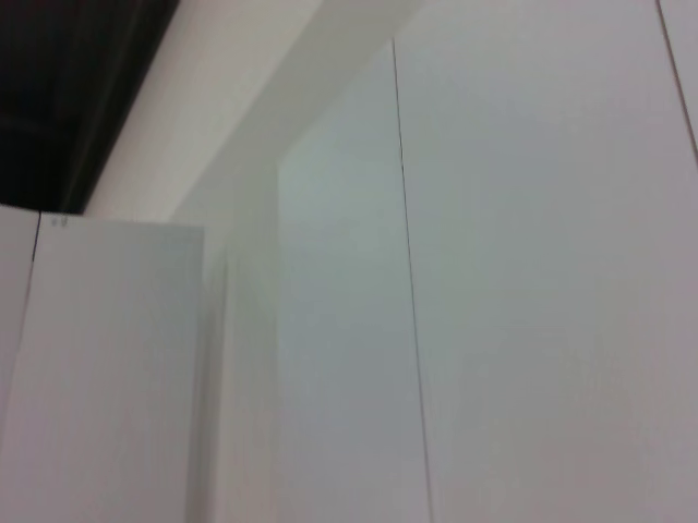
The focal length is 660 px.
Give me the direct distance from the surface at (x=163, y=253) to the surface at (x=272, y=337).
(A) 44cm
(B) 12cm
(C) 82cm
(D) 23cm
A

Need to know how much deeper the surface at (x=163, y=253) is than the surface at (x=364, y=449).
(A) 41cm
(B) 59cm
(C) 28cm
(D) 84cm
B

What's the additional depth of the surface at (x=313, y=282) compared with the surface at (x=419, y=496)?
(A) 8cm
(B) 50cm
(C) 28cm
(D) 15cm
C

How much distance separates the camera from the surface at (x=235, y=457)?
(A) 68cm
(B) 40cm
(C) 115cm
C

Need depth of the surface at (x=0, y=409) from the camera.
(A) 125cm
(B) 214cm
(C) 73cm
A

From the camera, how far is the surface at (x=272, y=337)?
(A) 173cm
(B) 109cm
B

